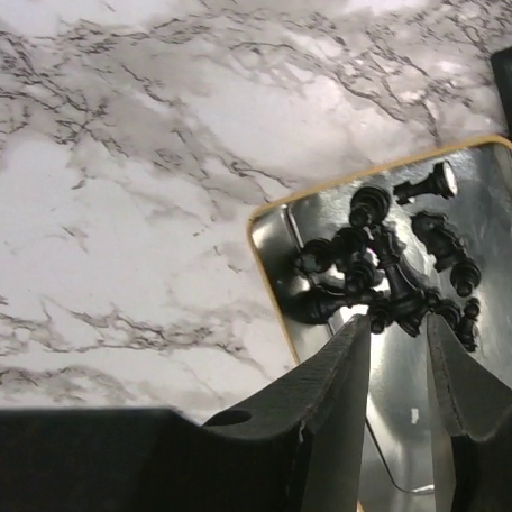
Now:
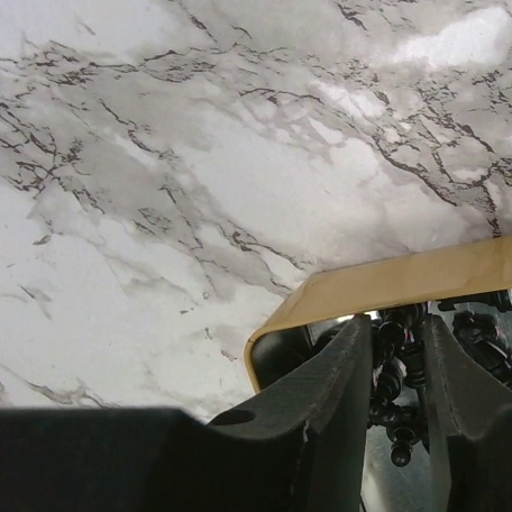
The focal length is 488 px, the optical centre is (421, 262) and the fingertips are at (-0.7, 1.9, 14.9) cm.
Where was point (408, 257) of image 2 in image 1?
[370, 167]
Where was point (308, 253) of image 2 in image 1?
[292, 173]
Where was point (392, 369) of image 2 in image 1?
[365, 262]
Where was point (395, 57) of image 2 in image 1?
[347, 8]
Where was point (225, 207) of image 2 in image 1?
[224, 141]
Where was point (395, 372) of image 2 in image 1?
[369, 264]
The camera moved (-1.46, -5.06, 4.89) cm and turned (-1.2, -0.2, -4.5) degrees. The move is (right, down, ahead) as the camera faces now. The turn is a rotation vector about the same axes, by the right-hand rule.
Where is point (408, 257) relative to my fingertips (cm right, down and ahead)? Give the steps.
Match in image 1: (370, 167)
Lens distortion: small
Corrected for the turn = (370, 167) rotated by (1.2, 0.2, 4.5) degrees = (380, 153)
Shift in y = 153 - 257 = -104 px
Pixels from centre = 153 - 262 = -109 px
Depth = (focal length * move down - pixels from centre * move ahead) / shift = (488 * (-5.06) - (-109) * 4.89) / (-104) = (-2469.28 - (-533.01)) / (-104) = -1936.27 / (-104) = 18.6 cm
Right of the camera = (x - centre x) * depth / focal length = (408 - 421) * 18.6 / 488 = -0.5 cm
Down from the camera = (y - centre y) * depth / focal length = (257 - 262) * 18.6 / 488 = -0.2 cm
From the fingertips = (right, down, depth) - fingertips = (-0.5, -0.2, 18.6) - (-0.7, 1.9, 14.9) = (0.2, -2.1, 3.7) cm
Is that point where the fingertips would close? no
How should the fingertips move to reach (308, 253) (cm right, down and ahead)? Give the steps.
Match in image 1: (292, 173)
Lens distortion: small
Corrected for the turn = (292, 173) rotated by (1.2, 0.2, 4.5) degrees = (301, 153)
Shift in y = 153 - 253 = -100 px
Pixels from centre = 153 - 262 = -109 px
Depth = (focal length * move down - pixels from centre * move ahead) / shift = (488 * (-5.06) - (-109) * 4.89) / (-100) = (-2469.28 - (-533.01)) / (-100) = -1936.27 / (-100) = 19.4 cm
Right of the camera = (x - centre x) * depth / focal length = (308 - 421) * 19.4 / 488 = -4.5 cm
Down from the camera = (y - centre y) * depth / focal length = (253 - 262) * 19.4 / 488 = -0.4 cm
From the fingertips = (right, down, depth) - fingertips = (-4.5, -0.4, 19.4) - (-0.7, 1.9, 14.9) = (-3.8, -2.3, 4.5) cm
Is that point where the fingertips would close? no
